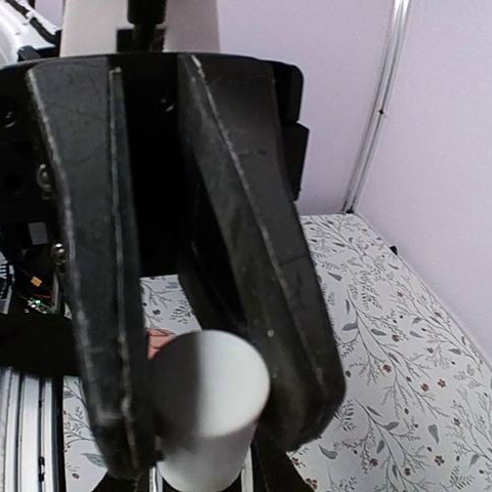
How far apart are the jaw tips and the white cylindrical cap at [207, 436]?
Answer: 58 mm
